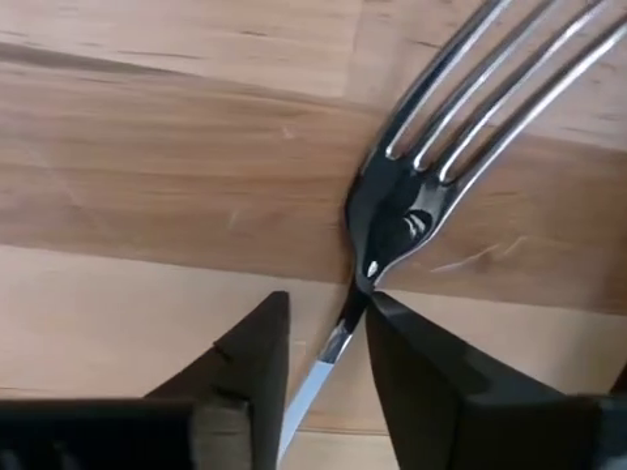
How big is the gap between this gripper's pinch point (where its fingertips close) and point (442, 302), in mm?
29

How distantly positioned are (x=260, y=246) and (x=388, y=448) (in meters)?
0.084

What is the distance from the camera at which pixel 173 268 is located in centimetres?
10.1

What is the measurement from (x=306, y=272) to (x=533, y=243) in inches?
2.27

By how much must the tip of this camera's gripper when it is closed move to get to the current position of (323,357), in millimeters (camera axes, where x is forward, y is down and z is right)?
(8, 15, -2)

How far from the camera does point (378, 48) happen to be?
3.35 inches

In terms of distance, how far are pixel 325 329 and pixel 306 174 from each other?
0.144 feet

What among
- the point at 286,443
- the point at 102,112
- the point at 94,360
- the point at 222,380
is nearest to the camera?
the point at 222,380

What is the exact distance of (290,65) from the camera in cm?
8.5

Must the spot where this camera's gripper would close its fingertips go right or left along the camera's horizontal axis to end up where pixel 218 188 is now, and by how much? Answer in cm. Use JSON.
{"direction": "left", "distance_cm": 2.6}

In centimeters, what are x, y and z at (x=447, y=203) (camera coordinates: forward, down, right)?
(10.1, -0.7, 3.1)

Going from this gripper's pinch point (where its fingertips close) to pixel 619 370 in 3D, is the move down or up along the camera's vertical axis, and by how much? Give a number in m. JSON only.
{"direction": "down", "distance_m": 0.022}

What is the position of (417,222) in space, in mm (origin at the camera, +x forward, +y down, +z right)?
(101, -3, 24)

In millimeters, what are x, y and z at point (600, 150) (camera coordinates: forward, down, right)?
(100, -19, 66)

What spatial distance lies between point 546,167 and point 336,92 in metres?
0.053

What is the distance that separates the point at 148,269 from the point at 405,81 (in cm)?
7.3

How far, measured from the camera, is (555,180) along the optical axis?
102 mm

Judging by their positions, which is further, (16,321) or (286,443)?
(286,443)

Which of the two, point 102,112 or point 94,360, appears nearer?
point 102,112

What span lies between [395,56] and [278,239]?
1.85 inches

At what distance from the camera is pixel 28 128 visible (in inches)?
3.31

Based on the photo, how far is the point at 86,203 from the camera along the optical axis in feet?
0.302

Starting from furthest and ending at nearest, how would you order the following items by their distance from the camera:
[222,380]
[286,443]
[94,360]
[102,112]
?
[286,443] > [94,360] > [102,112] > [222,380]

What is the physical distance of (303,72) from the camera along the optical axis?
86mm

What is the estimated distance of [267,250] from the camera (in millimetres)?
102

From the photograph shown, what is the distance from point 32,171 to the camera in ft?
0.288

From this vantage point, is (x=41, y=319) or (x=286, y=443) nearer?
(x=41, y=319)
